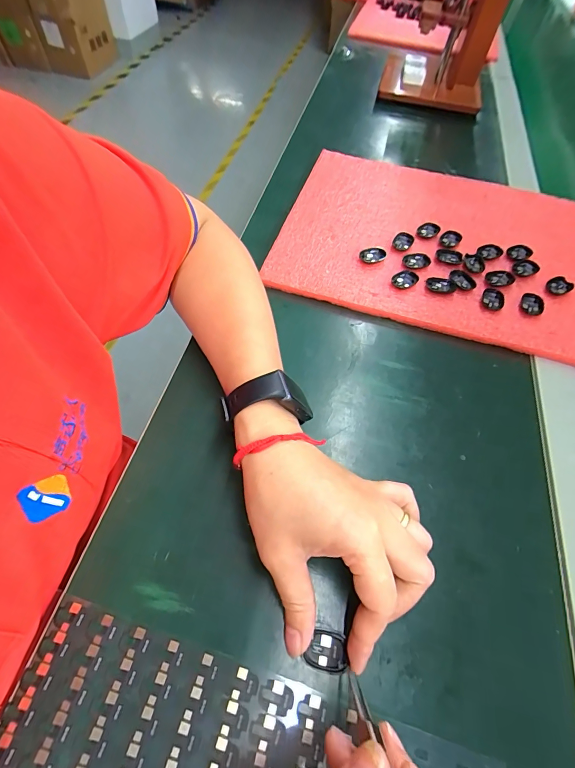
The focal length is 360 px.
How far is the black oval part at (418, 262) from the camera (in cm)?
37.0
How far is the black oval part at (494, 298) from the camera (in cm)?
34.7
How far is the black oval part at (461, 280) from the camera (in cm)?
35.9
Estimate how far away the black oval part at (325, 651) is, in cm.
20.8
